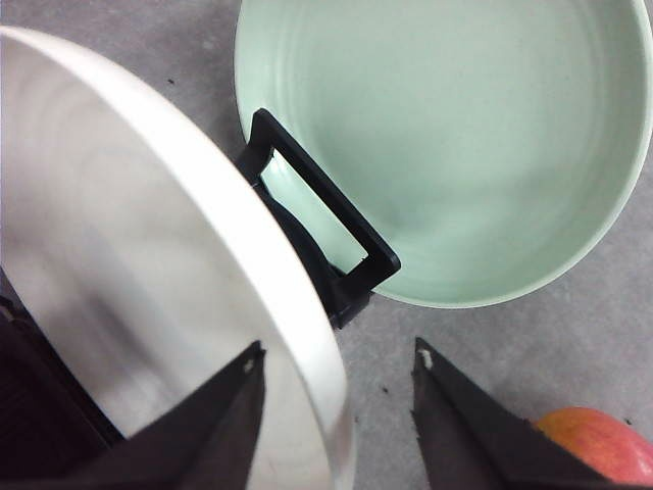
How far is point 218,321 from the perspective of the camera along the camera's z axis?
0.559ft

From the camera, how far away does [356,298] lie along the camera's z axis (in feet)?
0.879

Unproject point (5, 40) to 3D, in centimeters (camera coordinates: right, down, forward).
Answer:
(-7.9, -4.8, 10.9)

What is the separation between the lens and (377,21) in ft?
0.738

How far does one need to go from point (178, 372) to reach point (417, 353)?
136 millimetres

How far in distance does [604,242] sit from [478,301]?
0.559ft

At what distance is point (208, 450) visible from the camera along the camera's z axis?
0.079m

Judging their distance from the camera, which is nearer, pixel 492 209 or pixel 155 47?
pixel 492 209

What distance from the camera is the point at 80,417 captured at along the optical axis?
23.0 centimetres

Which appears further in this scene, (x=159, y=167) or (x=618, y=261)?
(x=618, y=261)

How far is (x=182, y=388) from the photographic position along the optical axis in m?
0.214

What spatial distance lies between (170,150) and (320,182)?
0.459ft

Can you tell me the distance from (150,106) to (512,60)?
0.158 m

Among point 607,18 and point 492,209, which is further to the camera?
point 492,209

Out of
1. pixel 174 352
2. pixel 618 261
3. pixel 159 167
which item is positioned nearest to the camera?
pixel 159 167

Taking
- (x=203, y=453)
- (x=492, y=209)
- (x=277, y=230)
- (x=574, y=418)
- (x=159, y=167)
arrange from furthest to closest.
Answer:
(x=574, y=418) → (x=492, y=209) → (x=159, y=167) → (x=277, y=230) → (x=203, y=453)

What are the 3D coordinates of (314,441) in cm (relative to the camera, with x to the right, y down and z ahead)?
(-0.7, 5.9, 13.9)

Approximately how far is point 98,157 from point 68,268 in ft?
0.276

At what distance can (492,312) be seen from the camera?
1.029ft

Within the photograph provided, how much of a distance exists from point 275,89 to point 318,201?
6.7 centimetres

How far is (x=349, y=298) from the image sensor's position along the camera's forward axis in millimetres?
267

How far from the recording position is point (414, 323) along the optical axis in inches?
11.85

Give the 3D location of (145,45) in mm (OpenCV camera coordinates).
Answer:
(-130, -133, 311)
